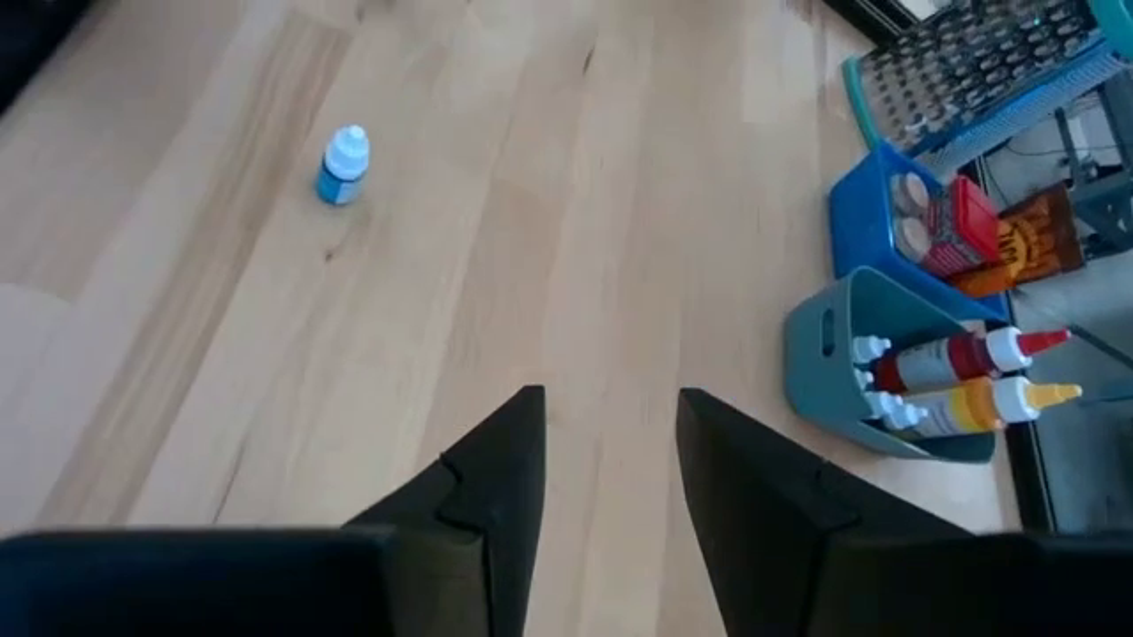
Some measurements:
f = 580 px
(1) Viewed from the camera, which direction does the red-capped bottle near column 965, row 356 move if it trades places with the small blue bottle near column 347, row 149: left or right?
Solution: left
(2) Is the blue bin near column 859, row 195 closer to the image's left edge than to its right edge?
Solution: no
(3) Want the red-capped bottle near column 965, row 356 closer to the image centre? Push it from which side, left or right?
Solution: right
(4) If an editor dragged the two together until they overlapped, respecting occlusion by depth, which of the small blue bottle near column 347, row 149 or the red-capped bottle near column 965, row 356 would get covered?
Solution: the red-capped bottle
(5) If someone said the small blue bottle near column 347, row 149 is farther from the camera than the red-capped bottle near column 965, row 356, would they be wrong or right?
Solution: wrong
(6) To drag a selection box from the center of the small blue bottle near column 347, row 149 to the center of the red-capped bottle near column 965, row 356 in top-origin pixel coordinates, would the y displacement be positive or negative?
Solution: positive
